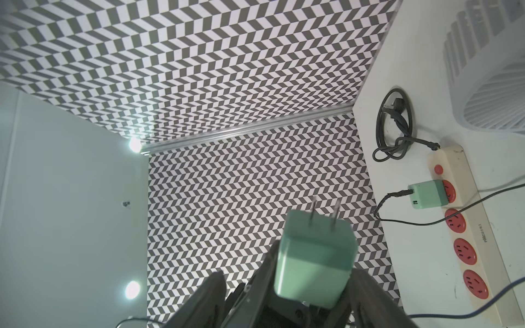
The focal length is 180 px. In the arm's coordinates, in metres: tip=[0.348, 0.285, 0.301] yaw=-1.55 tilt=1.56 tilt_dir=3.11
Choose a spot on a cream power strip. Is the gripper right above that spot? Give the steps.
Cream power strip: at (480, 227)
Where the gripper would land: right of the image
Error right in the image ~ 0.139 m, after correcting for the viewing angle (in raw pixels, the point is left of the landing spot)
Error up in the image ~ -0.146 m
Image right, in the arm's axes = (cos(yaw), sin(yaw)) = (cos(-1.55), sin(-1.55)) = (0.021, -1.000)
Image up, in the arm's axes = (-sin(yaw), cos(yaw)) = (1.000, 0.021)
Move = error right * image right + error up * image up = 0.139 * (0.021, -1.000) + (-0.146) * (1.000, 0.021) = (-0.143, -0.142) m
Target = tip + move = (0.348, 0.285) + (-0.143, -0.142) = (0.205, 0.143) m
Length of the move = sqrt((-0.143)**2 + (-0.142)**2) = 0.202 m
Lined up (within 0.02 m)? 0.202 >= 0.02, so no
